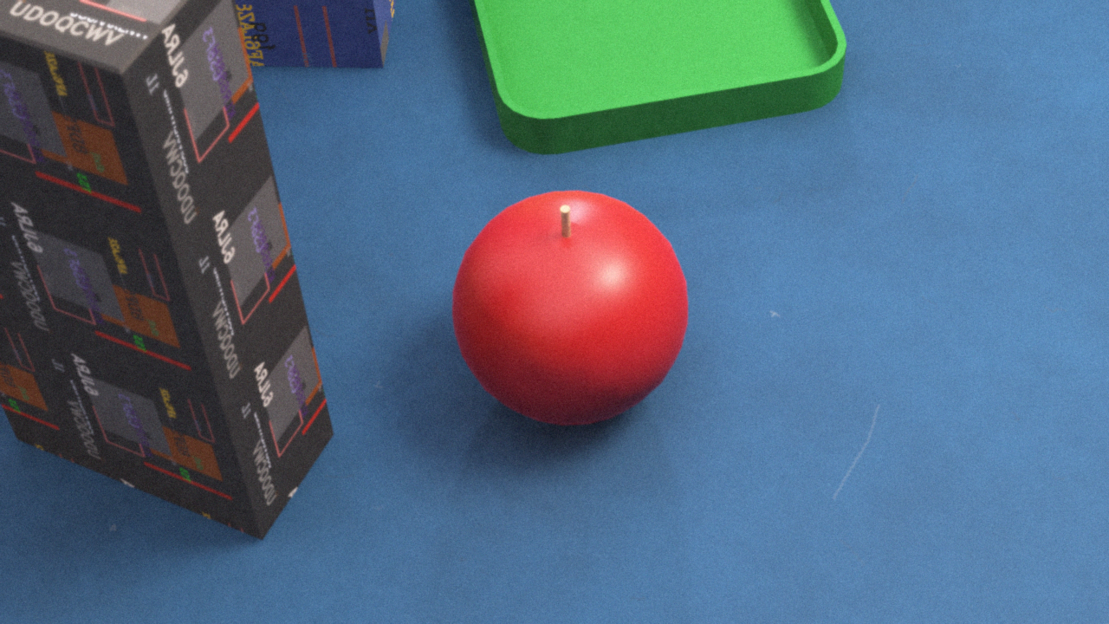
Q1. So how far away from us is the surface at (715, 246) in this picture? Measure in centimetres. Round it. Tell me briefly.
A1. The surface at (715, 246) is at a depth of 56 centimeters.

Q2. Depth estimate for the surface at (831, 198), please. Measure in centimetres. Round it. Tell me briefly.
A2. Relative to the camera, the surface at (831, 198) sits at a depth of 57 centimeters.

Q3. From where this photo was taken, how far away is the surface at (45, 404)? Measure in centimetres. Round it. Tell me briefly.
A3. The camera is separated from the surface at (45, 404) by 50 centimeters.

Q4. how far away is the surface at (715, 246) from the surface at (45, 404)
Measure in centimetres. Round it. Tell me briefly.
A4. The distance of the surface at (45, 404) from the surface at (715, 246) is about 21 centimeters.

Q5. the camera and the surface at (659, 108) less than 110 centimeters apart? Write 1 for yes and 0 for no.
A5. 1

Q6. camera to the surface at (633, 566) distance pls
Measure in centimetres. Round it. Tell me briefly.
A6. Looking through the camera, the surface at (633, 566) is about 49 centimeters away.

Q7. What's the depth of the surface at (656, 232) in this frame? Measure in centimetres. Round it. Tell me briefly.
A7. The estimated depth of the surface at (656, 232) from the camera is 50 centimeters.

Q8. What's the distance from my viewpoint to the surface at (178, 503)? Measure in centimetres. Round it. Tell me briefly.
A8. From where the picture was taken, the surface at (178, 503) is about 51 centimeters away.

